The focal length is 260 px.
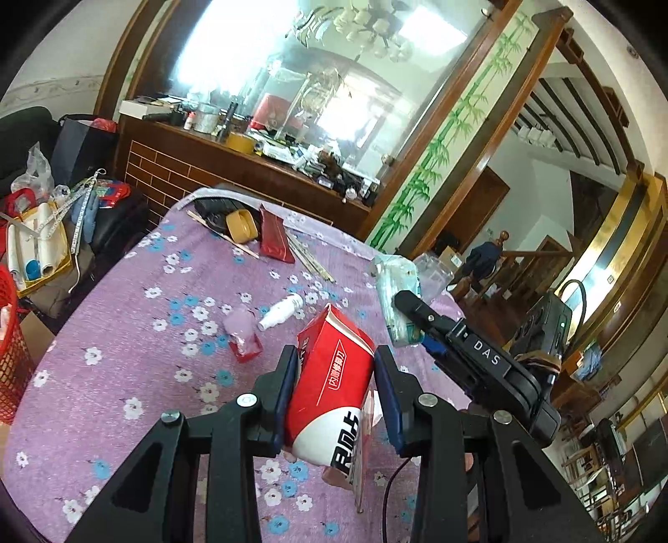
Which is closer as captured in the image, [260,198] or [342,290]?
[342,290]

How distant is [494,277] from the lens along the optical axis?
301.4cm

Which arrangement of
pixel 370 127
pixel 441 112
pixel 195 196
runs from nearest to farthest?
pixel 195 196 → pixel 441 112 → pixel 370 127

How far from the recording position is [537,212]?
395.7 centimetres

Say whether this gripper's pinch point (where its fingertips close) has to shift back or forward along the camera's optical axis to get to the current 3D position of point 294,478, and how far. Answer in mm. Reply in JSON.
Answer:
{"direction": "forward", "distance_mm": 89}

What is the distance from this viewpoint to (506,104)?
0.671 metres

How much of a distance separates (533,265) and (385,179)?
3.003 meters

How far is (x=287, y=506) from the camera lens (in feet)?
0.621

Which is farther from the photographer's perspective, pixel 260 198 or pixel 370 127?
pixel 370 127

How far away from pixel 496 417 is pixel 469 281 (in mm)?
3376

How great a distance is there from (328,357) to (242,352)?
0.221 m

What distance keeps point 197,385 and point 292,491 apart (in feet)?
0.521

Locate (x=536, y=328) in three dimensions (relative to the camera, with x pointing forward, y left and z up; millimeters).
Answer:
(160, -167, -34)

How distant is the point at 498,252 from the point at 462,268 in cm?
56.4

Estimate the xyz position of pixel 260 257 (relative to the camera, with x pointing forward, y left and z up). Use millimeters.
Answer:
(502, 147, 60)

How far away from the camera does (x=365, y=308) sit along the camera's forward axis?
0.555 metres

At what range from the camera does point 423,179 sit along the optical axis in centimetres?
98.4

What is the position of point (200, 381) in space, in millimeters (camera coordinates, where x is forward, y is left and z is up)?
(253, 154, -109)

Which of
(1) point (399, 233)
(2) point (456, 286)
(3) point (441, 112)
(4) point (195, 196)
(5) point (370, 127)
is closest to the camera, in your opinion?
(4) point (195, 196)

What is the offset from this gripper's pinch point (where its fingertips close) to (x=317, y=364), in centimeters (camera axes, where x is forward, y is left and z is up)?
(-2.7, 0.6, 0.3)

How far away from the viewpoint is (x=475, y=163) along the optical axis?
0.819 metres

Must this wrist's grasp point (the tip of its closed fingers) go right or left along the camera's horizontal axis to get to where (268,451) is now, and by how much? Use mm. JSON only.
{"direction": "left", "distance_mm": 19}

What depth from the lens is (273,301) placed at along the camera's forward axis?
42.5 cm

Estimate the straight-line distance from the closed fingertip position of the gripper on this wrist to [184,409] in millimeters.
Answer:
205

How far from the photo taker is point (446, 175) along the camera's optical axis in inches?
37.94

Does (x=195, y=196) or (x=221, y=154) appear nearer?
(x=195, y=196)

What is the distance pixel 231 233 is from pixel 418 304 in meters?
0.394
